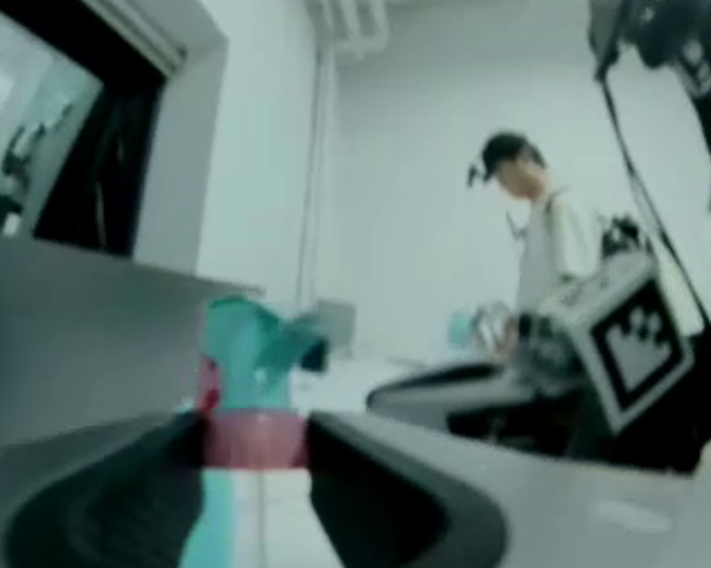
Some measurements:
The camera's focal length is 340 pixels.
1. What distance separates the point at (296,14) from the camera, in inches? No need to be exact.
About 59 inches.
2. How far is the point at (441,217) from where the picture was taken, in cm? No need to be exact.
About 216 centimetres.
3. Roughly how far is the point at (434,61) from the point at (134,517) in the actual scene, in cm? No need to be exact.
About 278 centimetres.
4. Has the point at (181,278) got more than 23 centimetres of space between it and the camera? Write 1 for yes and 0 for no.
1
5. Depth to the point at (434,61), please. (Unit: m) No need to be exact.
About 2.22 metres.
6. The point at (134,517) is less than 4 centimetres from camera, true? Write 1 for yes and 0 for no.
0
